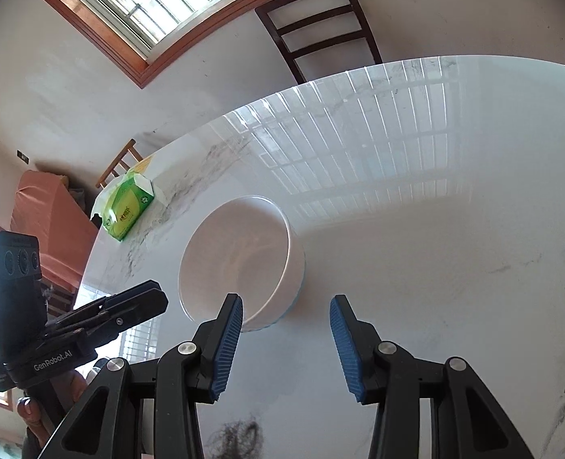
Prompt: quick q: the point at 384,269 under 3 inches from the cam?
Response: no

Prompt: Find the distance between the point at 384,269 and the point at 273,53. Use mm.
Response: Straight-line distance, the point at 384,269 to the point at 273,53: 960 millimeters.

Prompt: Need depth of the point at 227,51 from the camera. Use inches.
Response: From the viewpoint of this photo, the point at 227,51 is 31.6 inches away.

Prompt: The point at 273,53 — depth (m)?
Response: Along the camera's viewing axis, the point at 273,53 is 0.800 meters out.

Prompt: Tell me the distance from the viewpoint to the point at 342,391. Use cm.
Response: The point at 342,391 lies at roughly 15.4 centimeters from the camera.

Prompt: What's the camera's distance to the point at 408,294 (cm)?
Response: The camera is separated from the point at 408,294 by 16.6 centimeters.

